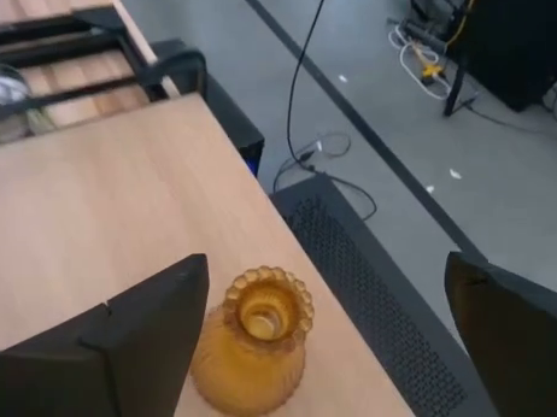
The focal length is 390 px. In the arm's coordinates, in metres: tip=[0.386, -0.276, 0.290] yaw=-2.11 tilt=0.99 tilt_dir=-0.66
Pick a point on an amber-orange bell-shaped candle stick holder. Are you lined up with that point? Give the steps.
Amber-orange bell-shaped candle stick holder: at (257, 342)
Going straight down, the gripper lands at: (284, 345)
Offset right in the image ≈ -0.012 m
Offset up in the image ≈ 0.001 m
Image right, in the arm's axes = (cos(yaw), sin(yaw)) = (cos(-2.11), sin(-2.11)) = (-0.513, -0.858)
Image up, in the arm's axes = (-sin(yaw), cos(yaw)) = (0.858, -0.513)
Move = offset right × image right + offset up × image up = -0.012 × (-0.513, -0.858) + 0.001 × (0.858, -0.513) = (0.007, 0.010) m
New position = tip + move = (0.386, -0.276) + (0.007, 0.010) = (0.393, -0.266) m
Length of the move = √(0.007² + 0.010²) = 0.012 m
Lined up (within 0.02 m)? 0.012 < 0.02, so yes
